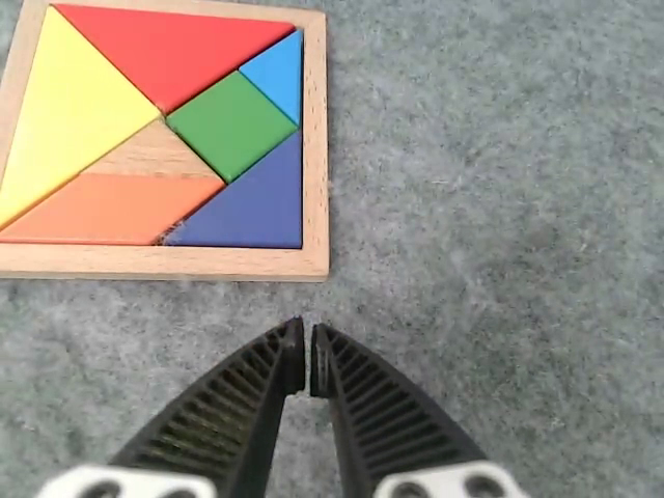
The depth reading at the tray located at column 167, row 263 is 161 millimetres.
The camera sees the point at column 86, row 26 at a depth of 190 millimetres.
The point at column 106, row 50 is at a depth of 187 millimetres.
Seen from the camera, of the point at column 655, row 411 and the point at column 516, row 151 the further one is the point at column 516, row 151.
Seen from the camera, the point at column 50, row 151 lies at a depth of 171 millimetres.
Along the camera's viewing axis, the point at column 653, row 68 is 211 millimetres out.
